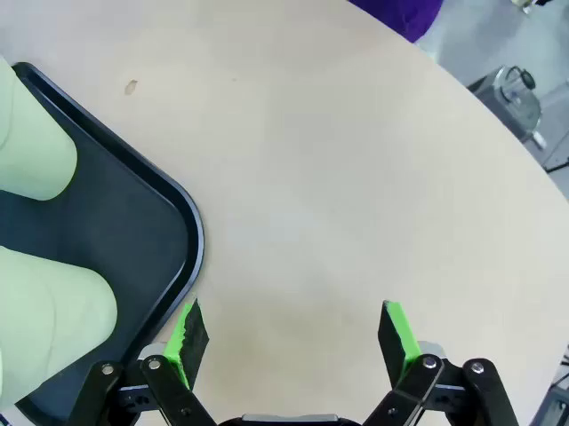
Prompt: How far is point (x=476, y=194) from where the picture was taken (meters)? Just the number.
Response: 0.283

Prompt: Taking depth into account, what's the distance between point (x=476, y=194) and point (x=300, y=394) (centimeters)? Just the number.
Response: 24.8

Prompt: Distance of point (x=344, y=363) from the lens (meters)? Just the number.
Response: 0.245

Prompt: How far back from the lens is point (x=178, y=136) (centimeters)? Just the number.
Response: 25.4

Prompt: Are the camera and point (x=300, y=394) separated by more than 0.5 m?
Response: No.

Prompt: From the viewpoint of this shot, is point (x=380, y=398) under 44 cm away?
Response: Yes.

